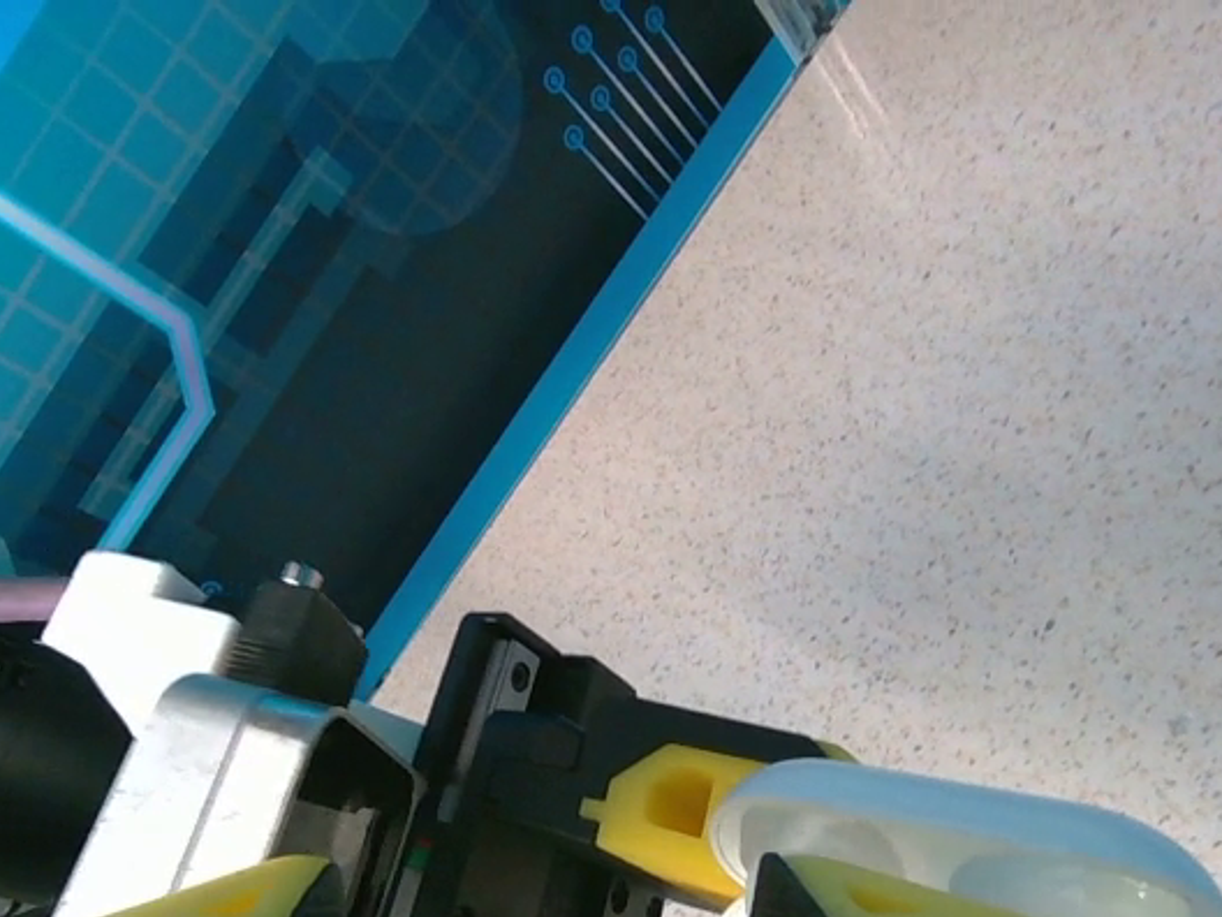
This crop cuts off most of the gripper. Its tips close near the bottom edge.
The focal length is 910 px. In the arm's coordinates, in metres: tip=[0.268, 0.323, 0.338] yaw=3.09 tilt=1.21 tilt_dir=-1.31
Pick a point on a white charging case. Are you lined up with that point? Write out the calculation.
White charging case: at (952, 816)
Spot straight below the gripper: below the picture
Gap right in the picture ≈ 0.030 m
Gap up in the picture ≈ 0.013 m
Picture right, in the arm's axes = (cos(yaw), sin(yaw)) = (cos(3.09), sin(3.09)) = (-0.999, 0.052)
Picture up, in the arm's axes = (-sin(yaw), cos(yaw)) = (-0.052, -0.999)
Move = gap right · picture right + gap up · picture up = 0.030 · (-0.999, 0.052) + 0.013 · (-0.052, -0.999) = (-0.031, -0.011) m
Target = tip + move = (0.268, 0.323) + (-0.031, -0.011) = (0.237, 0.312) m
Distance to move = √((-0.031)² + (-0.011)²) = 0.033 m
Lined up (within 0.02 m)? 0.033 ≥ 0.02, so no
